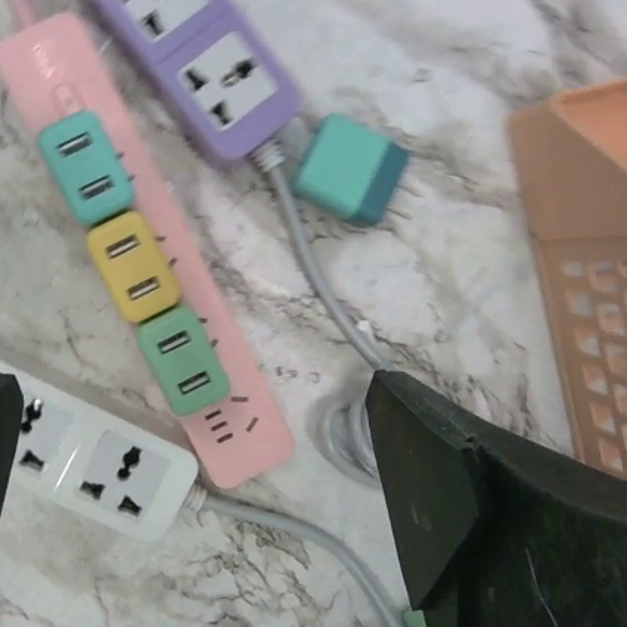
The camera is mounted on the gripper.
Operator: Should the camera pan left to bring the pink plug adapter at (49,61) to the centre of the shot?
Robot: yes
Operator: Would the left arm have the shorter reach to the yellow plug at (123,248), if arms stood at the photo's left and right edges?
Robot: yes
